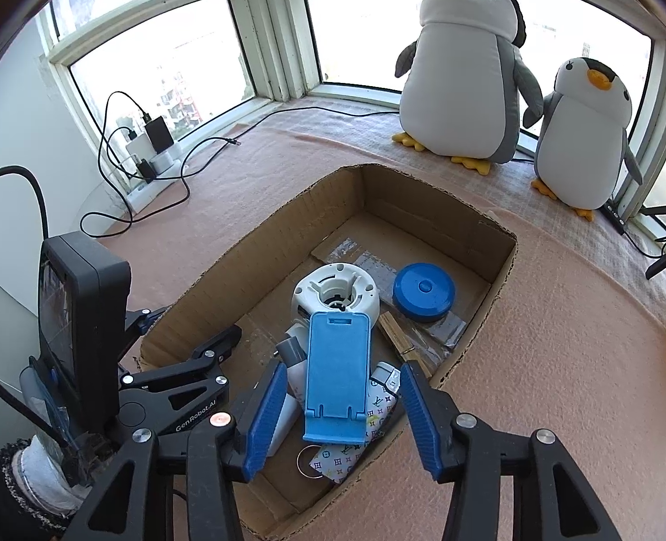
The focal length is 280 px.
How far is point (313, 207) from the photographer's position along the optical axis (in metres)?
0.248

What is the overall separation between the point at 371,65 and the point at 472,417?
616 mm

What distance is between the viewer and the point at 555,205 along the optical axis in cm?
27.7

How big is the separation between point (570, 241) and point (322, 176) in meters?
0.326

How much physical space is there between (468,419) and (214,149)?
57.2 cm

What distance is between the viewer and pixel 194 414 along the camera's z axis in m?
0.130

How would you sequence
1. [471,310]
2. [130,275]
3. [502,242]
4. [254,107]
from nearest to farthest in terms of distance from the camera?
[130,275]
[502,242]
[471,310]
[254,107]

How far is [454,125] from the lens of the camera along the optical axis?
0.305m

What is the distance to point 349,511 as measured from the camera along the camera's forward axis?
0.454ft

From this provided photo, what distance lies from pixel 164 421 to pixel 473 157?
42.5cm

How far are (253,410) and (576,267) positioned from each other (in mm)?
328

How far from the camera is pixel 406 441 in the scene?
0.537 feet

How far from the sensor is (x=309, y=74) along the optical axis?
0.536m

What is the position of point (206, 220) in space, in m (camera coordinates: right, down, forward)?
(-0.169, -0.070, 0.343)

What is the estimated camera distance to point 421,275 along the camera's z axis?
215 millimetres

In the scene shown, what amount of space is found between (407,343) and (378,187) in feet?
0.499

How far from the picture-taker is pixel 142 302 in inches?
11.03

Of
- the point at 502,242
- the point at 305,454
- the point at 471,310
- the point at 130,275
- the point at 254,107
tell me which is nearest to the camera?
the point at 130,275

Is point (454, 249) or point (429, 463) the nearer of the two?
point (429, 463)

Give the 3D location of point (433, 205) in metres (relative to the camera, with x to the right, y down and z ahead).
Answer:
(0.086, -0.057, 0.226)

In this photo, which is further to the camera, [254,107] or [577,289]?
[254,107]

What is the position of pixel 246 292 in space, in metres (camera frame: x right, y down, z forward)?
(-0.074, 0.018, 0.233)

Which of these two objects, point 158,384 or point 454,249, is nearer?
point 158,384
